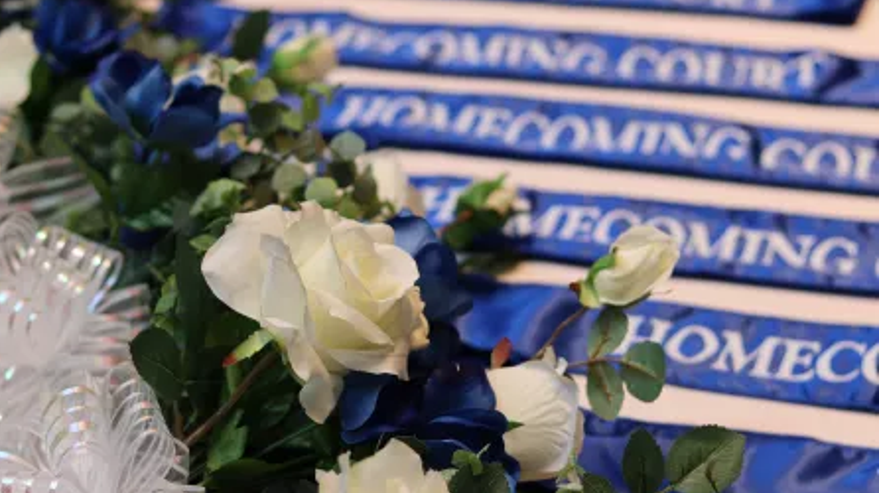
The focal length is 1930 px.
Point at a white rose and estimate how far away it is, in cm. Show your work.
Location: (322, 294)
Endpoints: (227, 229), (408, 352)
Apparent span = sqrt((408 - 227)^2 + (352 - 229)^2) = 219 px
True span ≈ 7.8 cm
Depth = focal length * true span / apparent span = 1930 * 7.8 / 219 = 68.7 cm
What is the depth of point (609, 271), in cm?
74.3
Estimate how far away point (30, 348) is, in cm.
79.8
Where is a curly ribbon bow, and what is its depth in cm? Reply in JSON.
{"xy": [18, 324], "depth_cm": 79.6}
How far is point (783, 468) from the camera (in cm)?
83.2
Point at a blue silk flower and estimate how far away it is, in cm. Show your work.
Location: (432, 373)
Endpoints: (418, 217), (436, 468)
Apparent span = sqrt((436 - 418)^2 + (468 - 217)^2) = 252 px
True span ≈ 9.3 cm
Depth = focal length * true span / apparent span = 1930 * 9.3 / 252 = 71.2 cm
